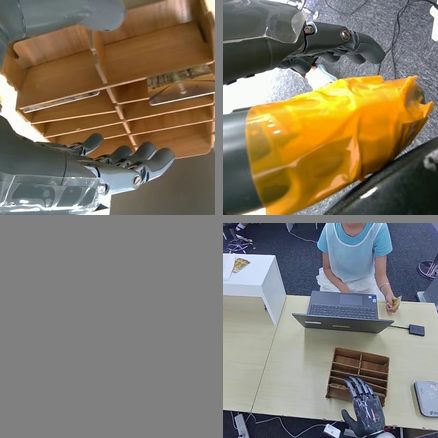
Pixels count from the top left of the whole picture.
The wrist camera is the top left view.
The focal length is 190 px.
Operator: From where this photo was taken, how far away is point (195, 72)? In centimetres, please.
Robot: 15.8
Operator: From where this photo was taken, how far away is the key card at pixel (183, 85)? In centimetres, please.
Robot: 15.4
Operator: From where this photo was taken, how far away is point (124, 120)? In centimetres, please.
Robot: 22.3
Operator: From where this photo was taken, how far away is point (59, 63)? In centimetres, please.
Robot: 23.4
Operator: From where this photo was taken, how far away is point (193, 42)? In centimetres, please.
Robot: 17.7
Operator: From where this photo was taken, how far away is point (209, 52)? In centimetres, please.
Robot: 16.4
